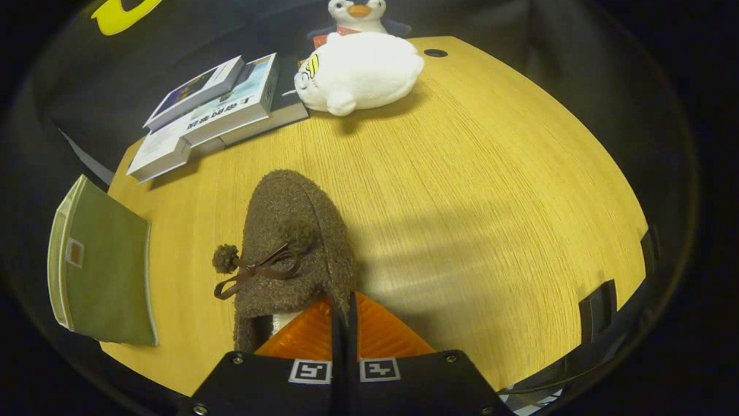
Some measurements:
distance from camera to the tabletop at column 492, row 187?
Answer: 25.1 centimeters
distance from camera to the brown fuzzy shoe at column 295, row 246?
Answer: 14.3 centimeters
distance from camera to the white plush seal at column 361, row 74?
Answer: 26.9 centimeters
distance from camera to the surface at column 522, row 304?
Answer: 18.7 centimeters
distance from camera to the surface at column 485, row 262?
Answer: 21.5 centimeters
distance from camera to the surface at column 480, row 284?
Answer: 20.6 centimeters
